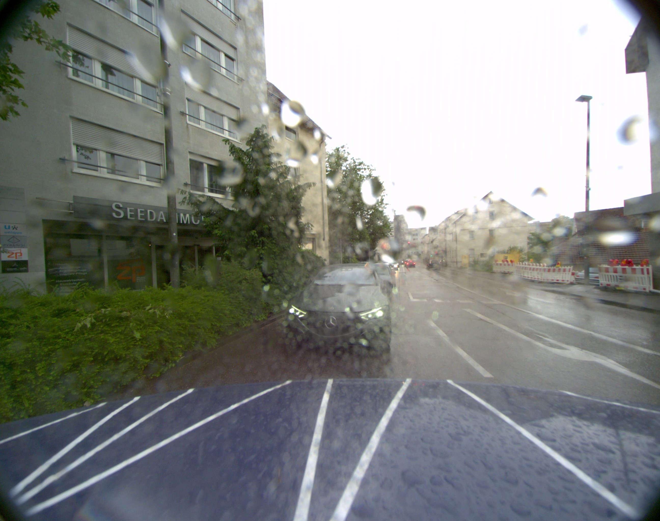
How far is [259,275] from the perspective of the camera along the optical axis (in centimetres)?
646

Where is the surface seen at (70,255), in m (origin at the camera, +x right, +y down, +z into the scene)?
(-15.29, -0.46, 13.57)

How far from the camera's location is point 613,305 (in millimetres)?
7946

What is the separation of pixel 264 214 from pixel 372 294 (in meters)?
3.72

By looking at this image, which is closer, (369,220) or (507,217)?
(369,220)

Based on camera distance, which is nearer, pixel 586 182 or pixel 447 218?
pixel 586 182

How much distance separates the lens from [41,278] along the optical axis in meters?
6.04

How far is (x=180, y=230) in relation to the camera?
8.54 meters

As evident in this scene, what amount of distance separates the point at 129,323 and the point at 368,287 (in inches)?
180

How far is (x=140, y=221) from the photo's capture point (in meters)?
7.60

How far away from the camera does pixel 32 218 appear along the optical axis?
19.7 ft

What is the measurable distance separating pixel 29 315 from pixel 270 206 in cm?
598

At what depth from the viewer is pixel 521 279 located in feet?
56.9

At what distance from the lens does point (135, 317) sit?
3458 millimetres

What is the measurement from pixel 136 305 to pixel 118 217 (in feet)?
16.7

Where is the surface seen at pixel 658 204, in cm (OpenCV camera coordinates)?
(1183, -212, 839)

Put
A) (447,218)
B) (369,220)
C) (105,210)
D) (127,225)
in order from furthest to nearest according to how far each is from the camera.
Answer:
1. (447,218)
2. (369,220)
3. (127,225)
4. (105,210)

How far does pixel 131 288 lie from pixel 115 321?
8.46 meters

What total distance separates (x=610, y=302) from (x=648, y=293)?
1.85 metres

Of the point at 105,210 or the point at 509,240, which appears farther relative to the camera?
the point at 509,240

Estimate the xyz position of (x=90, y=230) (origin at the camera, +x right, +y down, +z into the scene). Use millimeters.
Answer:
(-8636, -1182, 8318)

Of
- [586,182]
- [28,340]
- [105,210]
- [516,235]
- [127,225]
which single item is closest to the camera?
[28,340]

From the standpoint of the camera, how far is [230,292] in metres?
5.35
